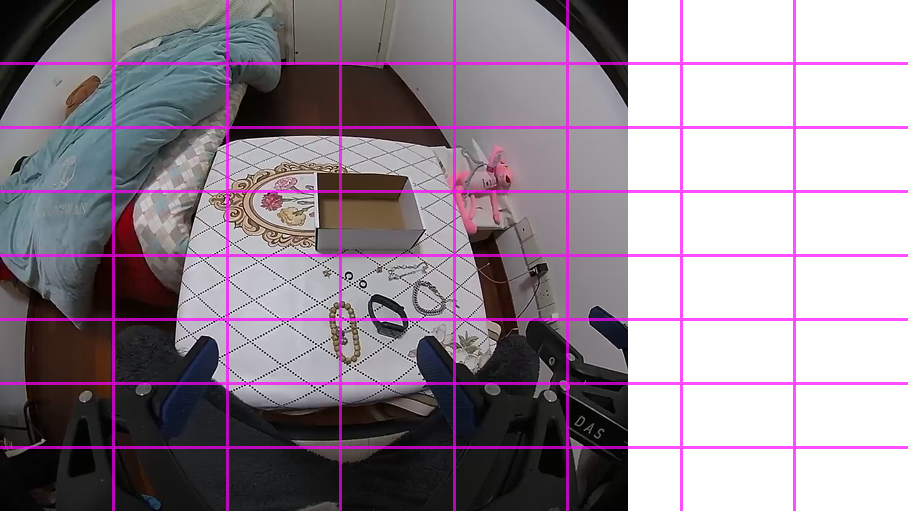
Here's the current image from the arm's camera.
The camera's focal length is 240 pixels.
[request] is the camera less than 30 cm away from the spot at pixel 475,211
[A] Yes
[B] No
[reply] [B] No
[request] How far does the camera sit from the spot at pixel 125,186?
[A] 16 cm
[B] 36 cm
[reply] [B] 36 cm
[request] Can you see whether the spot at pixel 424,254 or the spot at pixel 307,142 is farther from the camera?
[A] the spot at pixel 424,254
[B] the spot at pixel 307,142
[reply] [B] the spot at pixel 307,142
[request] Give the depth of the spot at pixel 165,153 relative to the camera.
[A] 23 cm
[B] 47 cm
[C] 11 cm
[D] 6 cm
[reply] [B] 47 cm
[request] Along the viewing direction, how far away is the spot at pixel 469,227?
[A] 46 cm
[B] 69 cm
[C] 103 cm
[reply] [B] 69 cm
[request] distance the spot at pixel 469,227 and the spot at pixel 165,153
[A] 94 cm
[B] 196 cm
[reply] [A] 94 cm
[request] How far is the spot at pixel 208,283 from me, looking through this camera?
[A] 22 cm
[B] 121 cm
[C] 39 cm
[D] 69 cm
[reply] [C] 39 cm
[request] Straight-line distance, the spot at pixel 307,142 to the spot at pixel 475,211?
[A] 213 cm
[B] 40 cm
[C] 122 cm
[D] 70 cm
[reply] [D] 70 cm
